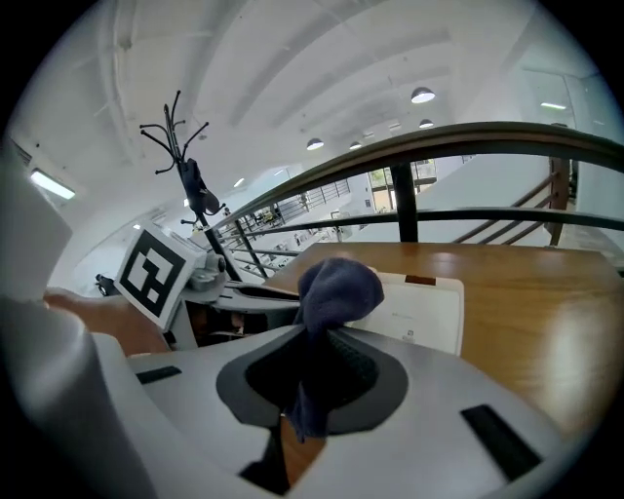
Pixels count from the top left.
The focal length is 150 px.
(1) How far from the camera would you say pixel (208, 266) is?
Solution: 136 mm
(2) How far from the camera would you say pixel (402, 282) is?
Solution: 176 mm
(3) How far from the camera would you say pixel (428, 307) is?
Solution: 135 mm
